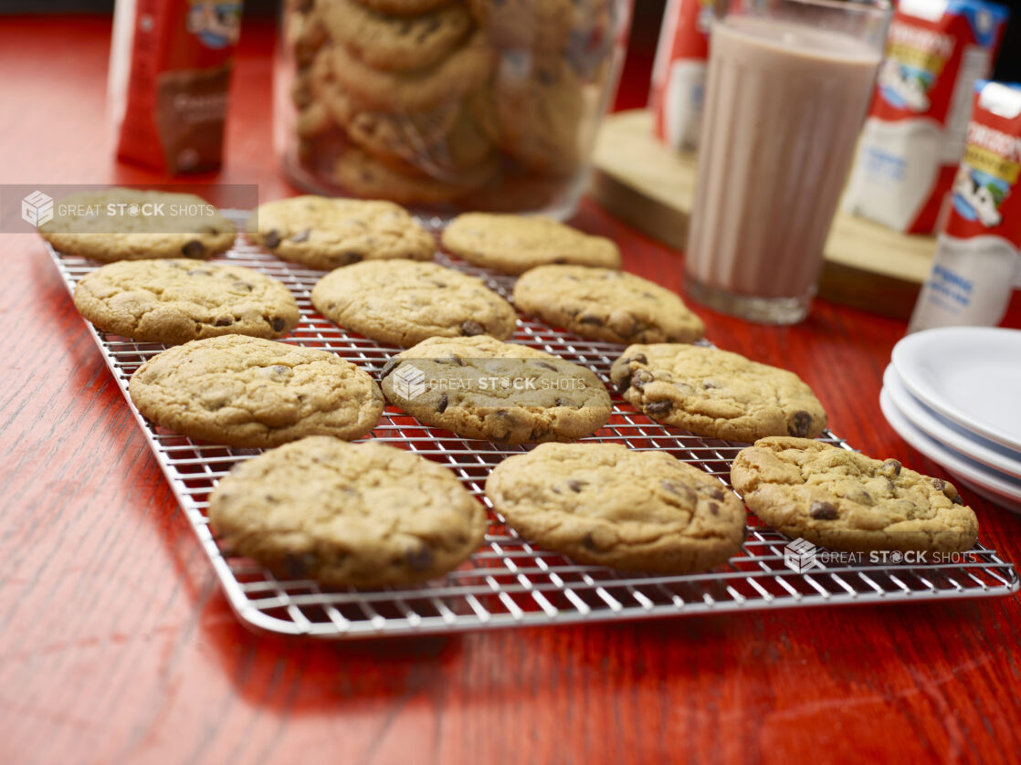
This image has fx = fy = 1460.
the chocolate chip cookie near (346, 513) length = 8.4 cm
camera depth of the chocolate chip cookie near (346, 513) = 44.3 cm
